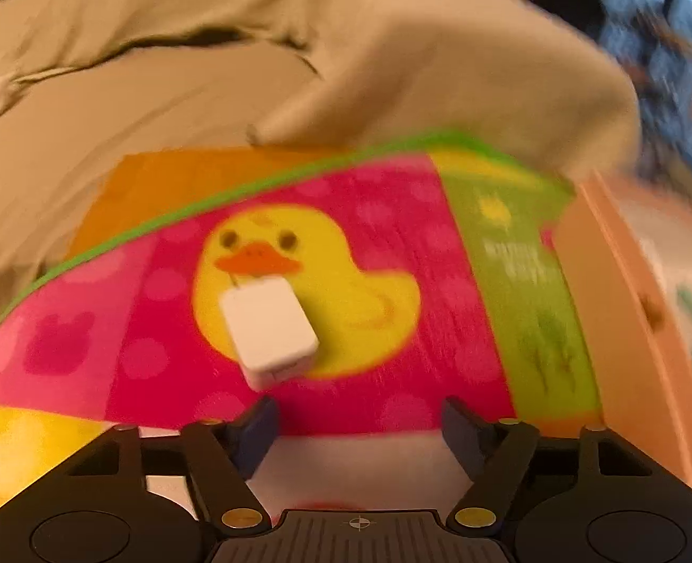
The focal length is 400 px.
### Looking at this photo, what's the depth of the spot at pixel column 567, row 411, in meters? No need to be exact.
0.18 m

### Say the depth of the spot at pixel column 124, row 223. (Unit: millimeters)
240 mm

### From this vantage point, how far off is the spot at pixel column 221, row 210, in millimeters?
245 mm

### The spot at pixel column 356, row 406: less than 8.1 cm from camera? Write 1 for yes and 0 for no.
0

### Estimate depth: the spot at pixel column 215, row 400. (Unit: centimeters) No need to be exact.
16 cm

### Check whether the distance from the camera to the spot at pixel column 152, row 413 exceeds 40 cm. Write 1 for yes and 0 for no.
0

